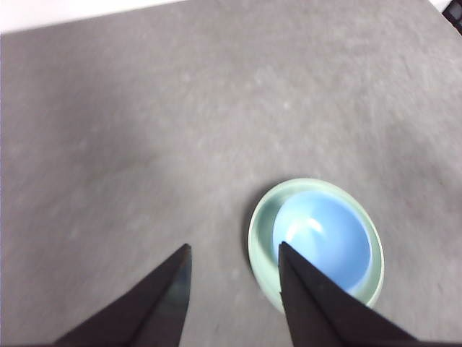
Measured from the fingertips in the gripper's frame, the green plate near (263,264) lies 3.6cm right, 19.7cm down and 26.6cm forward.
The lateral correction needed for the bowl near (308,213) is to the right.
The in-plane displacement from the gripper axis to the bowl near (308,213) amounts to 10.5cm right and 15.2cm down.
